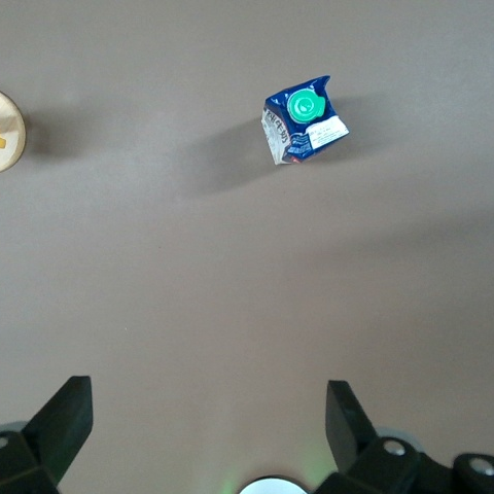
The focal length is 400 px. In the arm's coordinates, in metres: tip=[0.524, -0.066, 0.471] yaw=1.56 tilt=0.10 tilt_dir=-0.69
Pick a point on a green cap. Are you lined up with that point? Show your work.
Green cap: at (306, 105)
Where the gripper would land: (248, 240)
Gap right in the image ≈ 0.066 m
Gap up in the image ≈ 0.166 m
Image right, in the arm's axes = (cos(yaw), sin(yaw)) = (cos(1.56), sin(1.56)) = (0.011, 1.000)
Image up, in the arm's axes = (-sin(yaw), cos(yaw)) = (-1.000, 0.011)
Move = gap right × image right + gap up × image up = 0.066 × (0.011, 1.000) + 0.166 × (-1.000, 0.011) = (-0.165, 0.068) m
Goal = tip + move = (0.524, -0.066) + (-0.165, 0.068) = (0.359, 0.002) m
Distance to move = √((-0.165)² + 0.068²) = 0.178 m
Lined up (within 0.02 m)? 0.178 ≥ 0.02, so no
